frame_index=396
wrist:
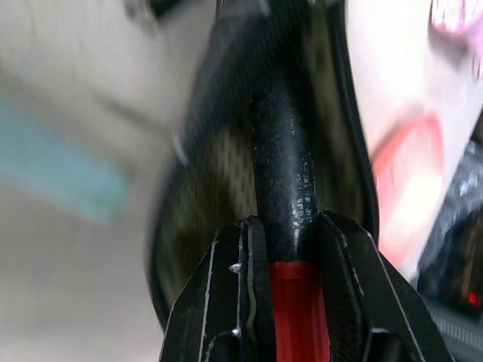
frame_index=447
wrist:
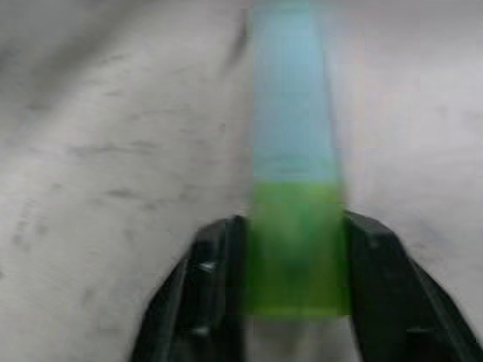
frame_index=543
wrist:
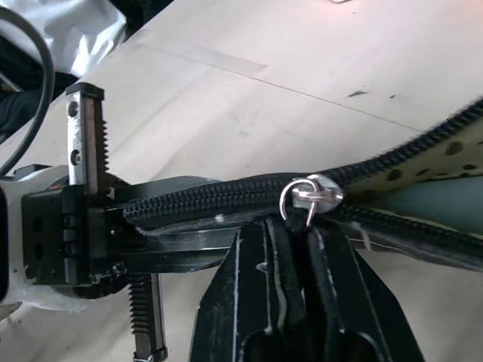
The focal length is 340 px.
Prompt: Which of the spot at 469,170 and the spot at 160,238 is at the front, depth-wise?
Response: The spot at 469,170.

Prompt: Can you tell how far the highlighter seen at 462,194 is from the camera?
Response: About 9.3 centimeters.

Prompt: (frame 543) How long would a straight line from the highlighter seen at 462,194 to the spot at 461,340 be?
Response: About 8.8 centimeters.

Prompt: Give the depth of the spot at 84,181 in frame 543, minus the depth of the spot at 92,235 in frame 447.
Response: 2.7 centimeters.

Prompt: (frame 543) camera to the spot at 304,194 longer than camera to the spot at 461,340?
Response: No.

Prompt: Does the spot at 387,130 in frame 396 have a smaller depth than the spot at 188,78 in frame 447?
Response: No.

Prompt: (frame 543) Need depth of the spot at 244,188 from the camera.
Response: About 9.0 centimeters.

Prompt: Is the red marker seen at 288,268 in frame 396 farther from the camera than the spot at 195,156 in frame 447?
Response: No.

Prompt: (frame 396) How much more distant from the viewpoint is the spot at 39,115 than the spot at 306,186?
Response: About 4.7 centimeters.

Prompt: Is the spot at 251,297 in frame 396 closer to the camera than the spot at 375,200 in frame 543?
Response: Yes.

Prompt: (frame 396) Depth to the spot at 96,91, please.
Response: About 15.6 centimeters.

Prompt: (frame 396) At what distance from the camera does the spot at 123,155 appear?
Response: About 16.8 centimeters.

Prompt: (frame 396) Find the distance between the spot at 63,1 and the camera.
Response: About 14.0 centimeters.

